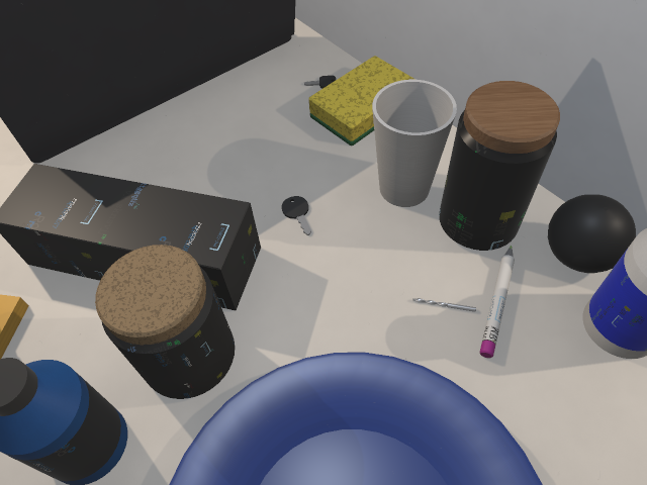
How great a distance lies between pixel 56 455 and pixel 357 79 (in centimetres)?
45.6

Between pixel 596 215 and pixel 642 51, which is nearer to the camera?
pixel 596 215

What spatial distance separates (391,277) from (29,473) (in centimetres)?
32.0

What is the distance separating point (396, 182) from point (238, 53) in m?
0.285

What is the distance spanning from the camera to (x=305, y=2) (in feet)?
3.735

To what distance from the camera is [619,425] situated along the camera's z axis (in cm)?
39.6

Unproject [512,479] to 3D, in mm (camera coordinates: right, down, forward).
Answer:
(128, 160, 364)

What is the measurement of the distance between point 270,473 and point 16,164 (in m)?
0.433

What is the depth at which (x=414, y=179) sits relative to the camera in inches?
19.06

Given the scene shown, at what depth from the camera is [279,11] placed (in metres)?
0.634

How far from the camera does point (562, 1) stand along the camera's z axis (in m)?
0.684

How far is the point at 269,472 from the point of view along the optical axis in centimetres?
38.4

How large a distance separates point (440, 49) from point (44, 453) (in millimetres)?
818

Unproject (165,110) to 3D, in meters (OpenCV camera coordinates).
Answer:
(-0.183, -0.153, 0.621)

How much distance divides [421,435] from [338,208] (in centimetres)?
22.7

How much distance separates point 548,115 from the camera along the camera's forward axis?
0.391 metres

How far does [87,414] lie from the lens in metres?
0.343

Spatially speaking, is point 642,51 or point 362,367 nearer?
point 362,367

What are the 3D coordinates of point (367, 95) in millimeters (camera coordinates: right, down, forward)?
(47, -158, 578)

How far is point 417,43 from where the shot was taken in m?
0.939
